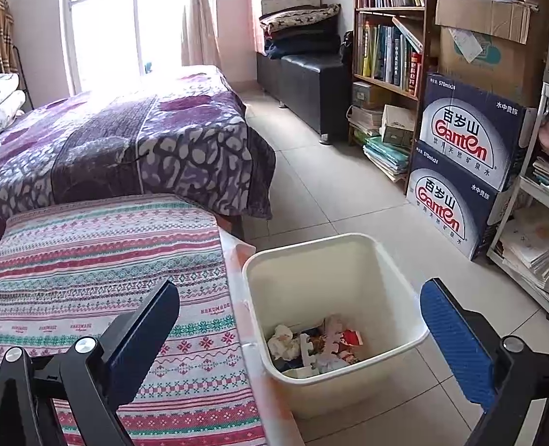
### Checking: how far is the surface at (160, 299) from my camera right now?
About 9.6 cm from the camera.

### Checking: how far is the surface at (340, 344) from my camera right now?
About 53.5 cm from the camera.

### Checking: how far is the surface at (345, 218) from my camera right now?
About 93.8 cm from the camera.

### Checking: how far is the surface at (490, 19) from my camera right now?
About 42.4 cm from the camera.

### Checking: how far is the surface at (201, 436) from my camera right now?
About 24.1 cm from the camera.

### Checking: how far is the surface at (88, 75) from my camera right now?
About 209.5 cm from the camera.

